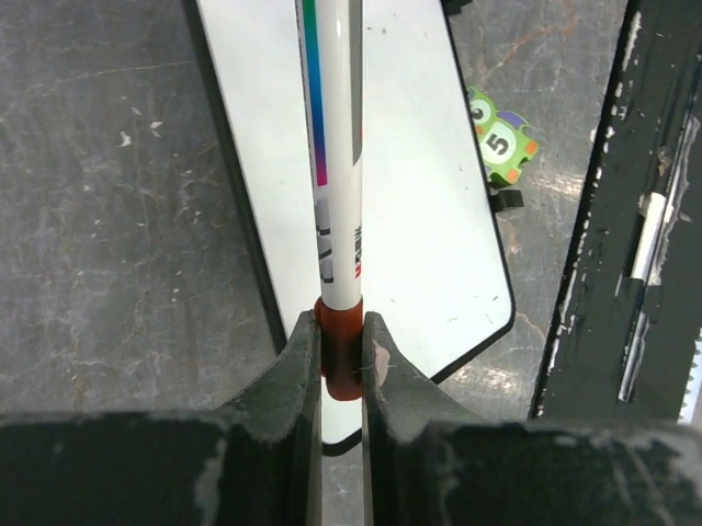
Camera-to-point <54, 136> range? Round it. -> 0.35 meters
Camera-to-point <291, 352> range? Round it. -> 0.11 meters
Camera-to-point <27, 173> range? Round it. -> 0.35 meters
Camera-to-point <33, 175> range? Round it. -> 0.35 meters
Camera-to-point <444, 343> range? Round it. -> 0.28 meters
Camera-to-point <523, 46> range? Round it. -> 0.36 meters
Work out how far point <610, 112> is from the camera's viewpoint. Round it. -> 0.37 meters
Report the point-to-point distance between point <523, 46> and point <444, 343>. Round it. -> 0.24 meters
